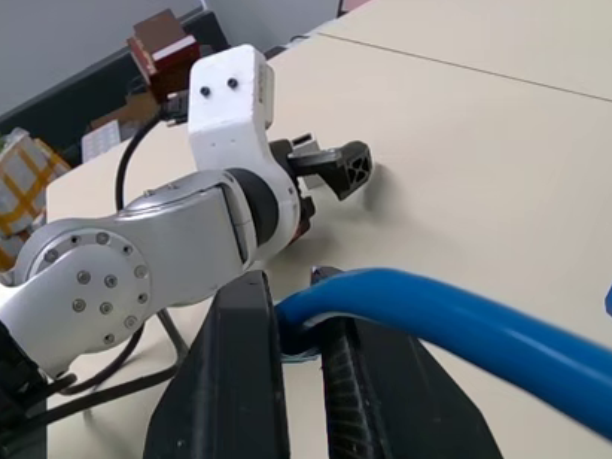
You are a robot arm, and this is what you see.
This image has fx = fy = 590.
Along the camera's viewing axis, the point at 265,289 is 89 millimeters out.
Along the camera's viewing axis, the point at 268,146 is 312 millimeters out.
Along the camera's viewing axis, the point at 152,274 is 250 millimeters out.
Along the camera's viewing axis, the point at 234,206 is 273 millimeters out.
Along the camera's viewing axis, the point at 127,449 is 273 millimeters out.
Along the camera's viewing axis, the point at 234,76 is 312 millimeters out.
